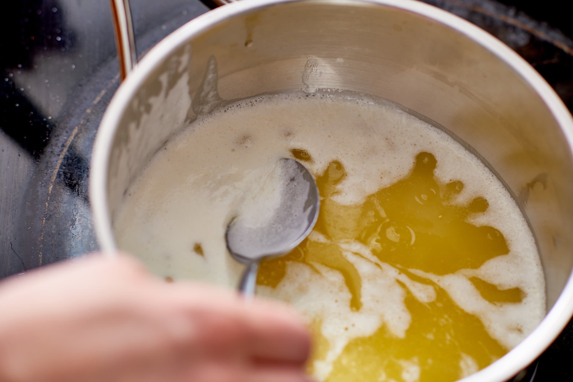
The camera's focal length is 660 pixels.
What's the distance to the spoon handle at <249, 279> from the camera position? No need to be exact. Tell me briefly.
Answer: About 0.25 metres from the camera.
What's the distance to the metal spoon from the camera position? No need to be exact. Tell me briefly.
Answer: About 0.28 metres from the camera.
What's the distance to the surface at <497, 80> from the camera position? No need to be exact. Tell me briefly.
Answer: About 0.27 metres from the camera.
What's the distance to the surface at <502, 140> from the camera position? No need to be exact. Tell me briefly.
Answer: About 0.30 metres from the camera.
What's the distance to the surface at <214, 323> from the camera position? No need to be exact. Tell me briefly.
Answer: About 0.18 metres from the camera.
What's the distance to the surface at <227, 278> from the camera position? No need to be exact. Tell me briefly.
Answer: About 0.28 metres from the camera.
If I drew a straight line from the spoon handle at <249, 279> to the metal spoon at <278, 224>, how long would it be? No need to be exact. Tell me briefly.
Answer: They're about 0.04 metres apart.
